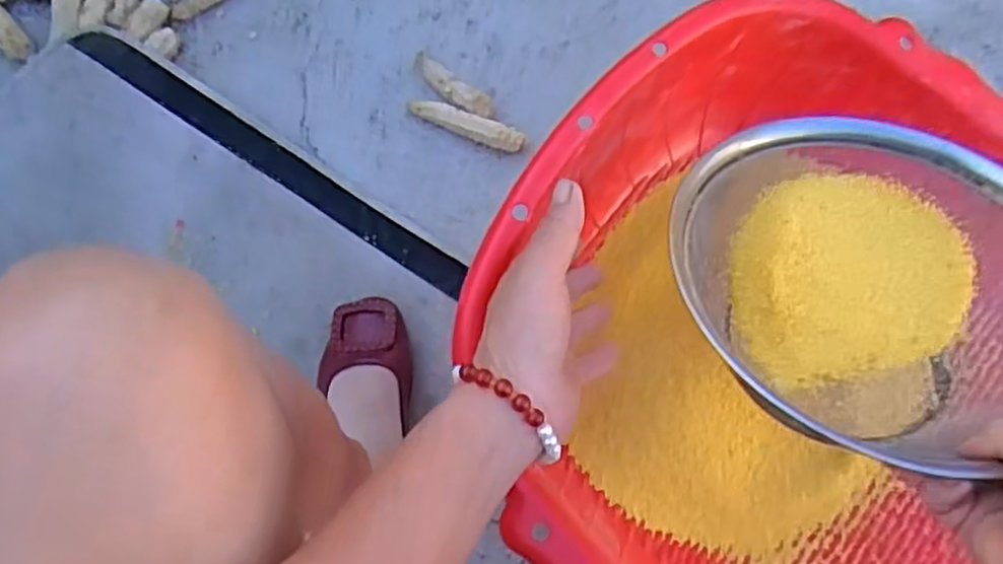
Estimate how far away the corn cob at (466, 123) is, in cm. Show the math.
Endpoints: (407, 104), (524, 145)
Actual span ~ 12.9 cm
Span in pixels = sqrt((524 - 407)**2 + (145 - 104)**2) = 124 px
Focal length ~ 740 px
Distance from the camera = focal length * actual span / span in pixels = 740 * 12.9 / 124 = 77.0 cm
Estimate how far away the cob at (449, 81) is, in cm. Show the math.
Endpoints: (415, 63), (494, 114)
Actual span ~ 9.9 cm
Span in pixels = sqrt((494 - 415)**2 + (114 - 63)**2) = 94 px
Distance from the camera = focal length * actual span / span in pixels = 740 * 9.9 / 94 = 77.9 cm
